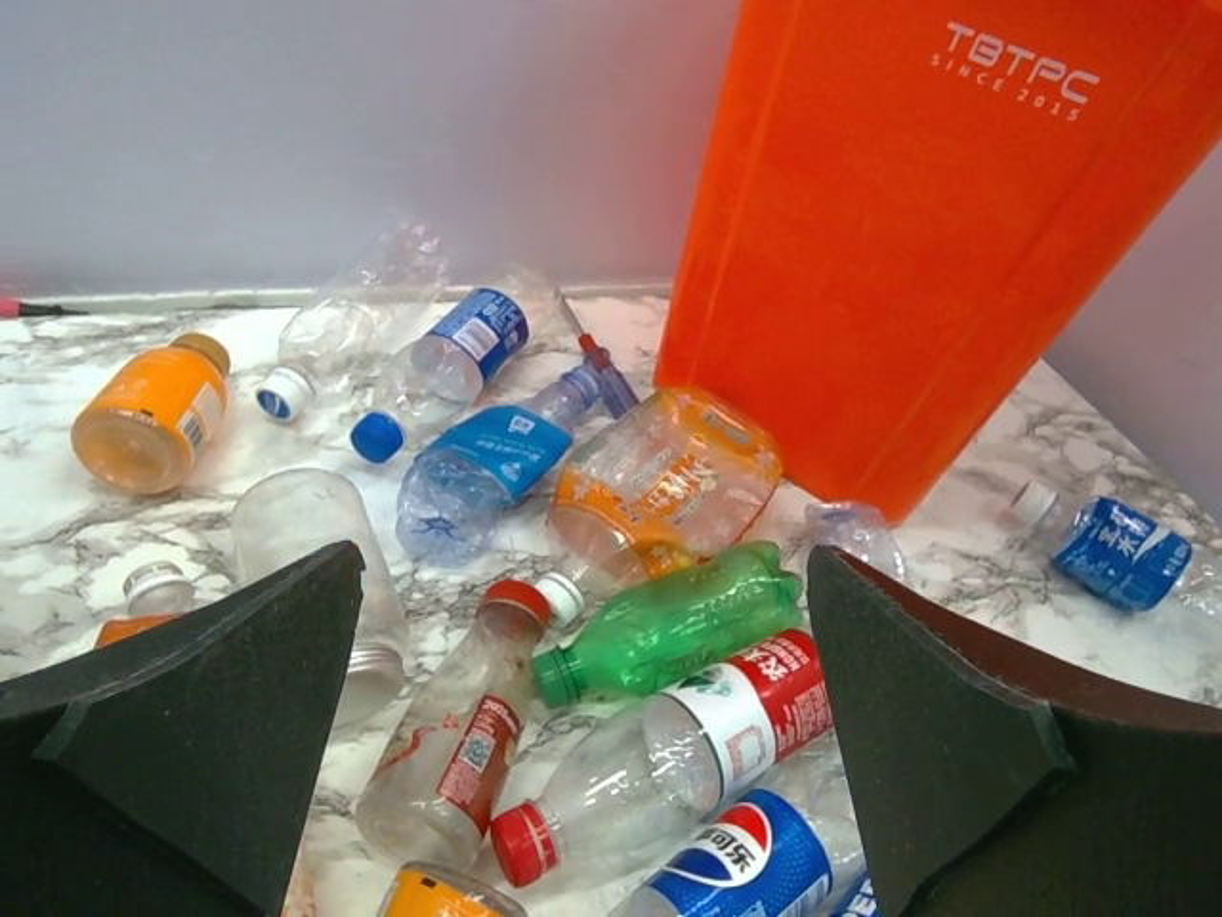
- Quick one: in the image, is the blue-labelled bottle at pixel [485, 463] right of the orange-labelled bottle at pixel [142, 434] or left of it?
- right
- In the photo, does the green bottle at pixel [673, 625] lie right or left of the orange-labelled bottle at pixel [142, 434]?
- right
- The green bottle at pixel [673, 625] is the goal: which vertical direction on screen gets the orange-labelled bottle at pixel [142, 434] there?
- down
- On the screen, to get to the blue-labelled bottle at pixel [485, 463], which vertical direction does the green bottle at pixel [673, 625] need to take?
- up
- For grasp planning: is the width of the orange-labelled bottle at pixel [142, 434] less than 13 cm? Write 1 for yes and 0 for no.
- 1
